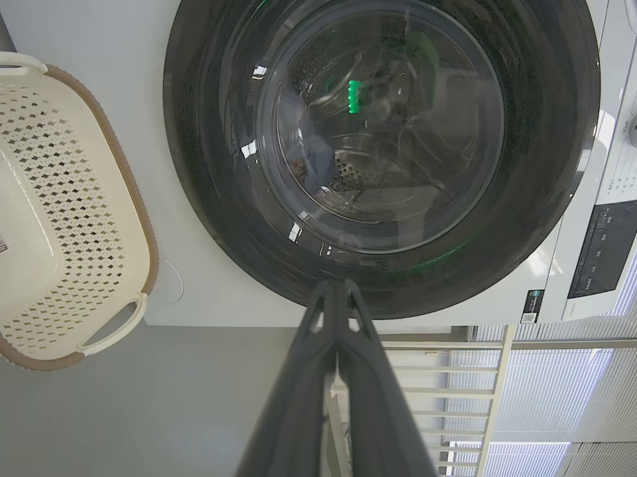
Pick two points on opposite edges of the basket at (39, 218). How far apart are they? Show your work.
Actual span ≈ 28.7 cm
Endpoints: (39, 61), (39, 369)
Apparent span = 369 - 61 = 308 px
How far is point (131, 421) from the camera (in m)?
0.554
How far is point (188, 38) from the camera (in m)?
0.309
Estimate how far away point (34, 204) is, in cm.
40.2
